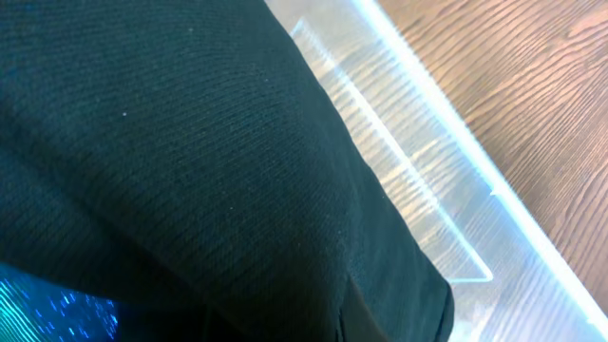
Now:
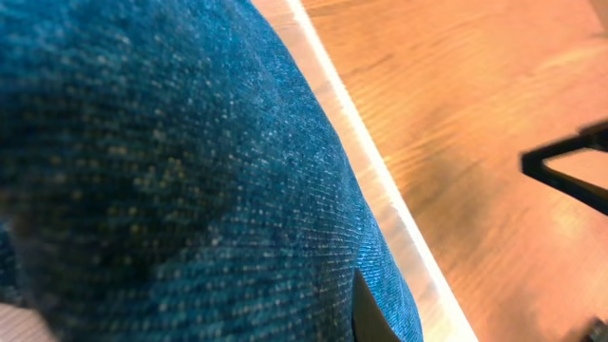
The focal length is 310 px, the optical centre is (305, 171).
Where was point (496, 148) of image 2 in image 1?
[546, 121]
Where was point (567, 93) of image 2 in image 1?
[606, 55]
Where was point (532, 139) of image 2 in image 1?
[580, 108]
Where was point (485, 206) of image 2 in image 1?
[546, 189]
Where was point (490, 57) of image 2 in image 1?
[523, 19]
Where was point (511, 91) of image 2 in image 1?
[550, 56]
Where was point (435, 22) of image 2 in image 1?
out of view
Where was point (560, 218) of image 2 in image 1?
out of view
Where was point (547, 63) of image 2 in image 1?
[581, 23]
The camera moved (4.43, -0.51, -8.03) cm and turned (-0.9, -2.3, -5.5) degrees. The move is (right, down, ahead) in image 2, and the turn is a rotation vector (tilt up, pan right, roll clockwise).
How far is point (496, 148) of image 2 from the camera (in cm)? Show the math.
Same point in image 1: (546, 121)
Lens distortion: small
With the camera's turn undone = (546, 121) rotated by (0.9, 2.3, 5.5) degrees = (571, 139)
Shift in x = 571 - 496 = 75 px
Pixels from centre = 571 - 305 = 266 px
Depth = (focal length * move right - pixels from centre * move ahead) / shift = (310 * 4.43 - 266 * (-8.03)) / 75 = (1373.3 - (-2135.98)) / 75 = 3509.28 / 75 = 46.8 cm
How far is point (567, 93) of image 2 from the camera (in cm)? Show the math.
Same point in image 1: (606, 55)
Lens distortion: small
With the camera's turn undone = (606, 55) rotated by (0.9, 2.3, 5.5) degrees = (644, 76)
Shift in x = 644 - 567 = 77 px
Pixels from centre = 644 - 305 = 339 px
Depth = (focal length * move right - pixels from centre * move ahead) / shift = (310 * 4.43 - 339 * (-8.03)) / 77 = (1373.3 - (-2722.17)) / 77 = 4095.47 / 77 = 53.2 cm
